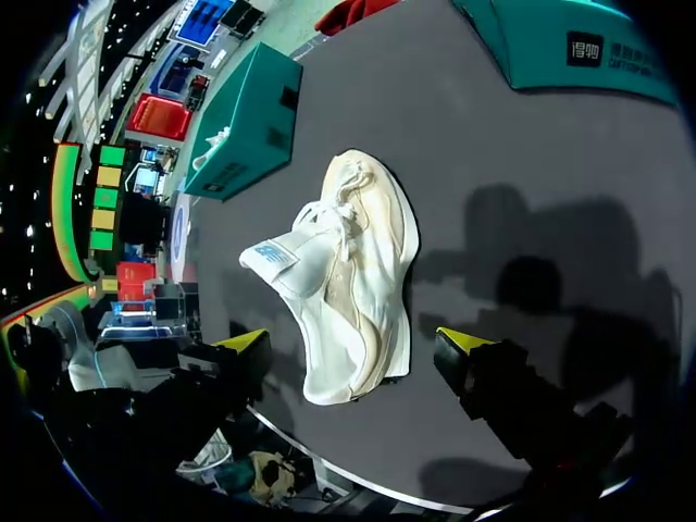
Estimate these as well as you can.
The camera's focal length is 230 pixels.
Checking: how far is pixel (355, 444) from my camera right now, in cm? 29.0 cm
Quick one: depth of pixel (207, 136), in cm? 56.2 cm
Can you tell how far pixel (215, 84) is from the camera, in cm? 406.0 cm
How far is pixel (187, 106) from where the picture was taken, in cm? 451.9 cm
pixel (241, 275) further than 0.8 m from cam no
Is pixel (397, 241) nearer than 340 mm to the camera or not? yes
